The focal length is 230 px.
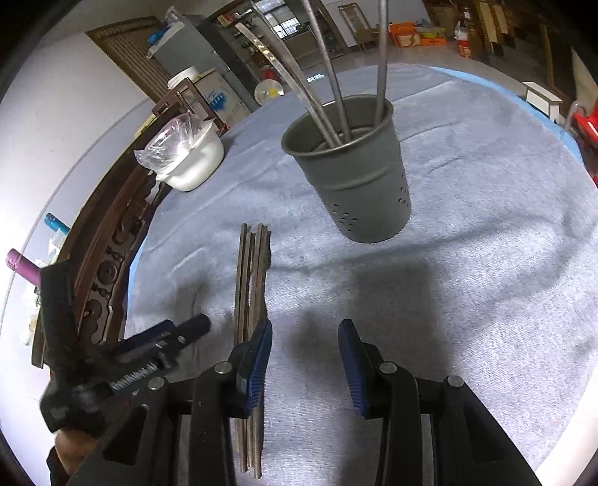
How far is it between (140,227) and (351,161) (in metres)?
0.632

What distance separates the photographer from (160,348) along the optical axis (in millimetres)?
121

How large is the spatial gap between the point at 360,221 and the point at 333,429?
15.5 cm

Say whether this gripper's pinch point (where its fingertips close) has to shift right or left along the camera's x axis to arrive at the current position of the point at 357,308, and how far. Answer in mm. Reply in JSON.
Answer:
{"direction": "right", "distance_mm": 41}

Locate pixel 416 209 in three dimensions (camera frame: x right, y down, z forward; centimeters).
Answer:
(10.2, -4.8, 18.5)

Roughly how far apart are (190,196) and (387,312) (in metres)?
0.472

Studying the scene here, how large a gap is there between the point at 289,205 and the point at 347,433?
0.239 m

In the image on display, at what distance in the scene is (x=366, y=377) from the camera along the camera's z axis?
7.8cm

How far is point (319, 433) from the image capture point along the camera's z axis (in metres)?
0.134

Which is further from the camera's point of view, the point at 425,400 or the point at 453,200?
the point at 453,200

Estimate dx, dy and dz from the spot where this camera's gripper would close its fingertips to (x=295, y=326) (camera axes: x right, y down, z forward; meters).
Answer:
(-0.008, 0.016, 0.058)

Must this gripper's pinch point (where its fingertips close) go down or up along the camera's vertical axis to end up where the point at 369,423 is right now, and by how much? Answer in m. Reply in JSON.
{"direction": "down", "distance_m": 0.072}

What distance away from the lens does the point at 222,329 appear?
0.733 feet

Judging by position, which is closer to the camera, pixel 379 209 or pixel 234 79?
pixel 379 209

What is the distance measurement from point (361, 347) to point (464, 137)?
0.268 meters

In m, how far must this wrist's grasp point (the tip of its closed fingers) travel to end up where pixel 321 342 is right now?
0.049

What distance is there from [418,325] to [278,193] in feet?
0.749

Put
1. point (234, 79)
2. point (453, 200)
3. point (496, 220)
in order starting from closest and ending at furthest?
point (496, 220) < point (453, 200) < point (234, 79)

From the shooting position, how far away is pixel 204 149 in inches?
15.92

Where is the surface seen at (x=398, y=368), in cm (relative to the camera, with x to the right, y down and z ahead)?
(4.0, 4.3, 8.2)

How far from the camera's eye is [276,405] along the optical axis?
0.524ft

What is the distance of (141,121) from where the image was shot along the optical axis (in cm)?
145.1

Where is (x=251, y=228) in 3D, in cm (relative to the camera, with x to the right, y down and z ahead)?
(-6.4, -4.3, 27.9)

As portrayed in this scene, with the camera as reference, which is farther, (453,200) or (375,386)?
(453,200)

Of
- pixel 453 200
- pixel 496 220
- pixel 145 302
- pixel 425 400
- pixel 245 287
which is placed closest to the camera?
pixel 425 400

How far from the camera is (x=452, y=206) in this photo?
0.168 m

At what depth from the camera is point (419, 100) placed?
26.1 cm
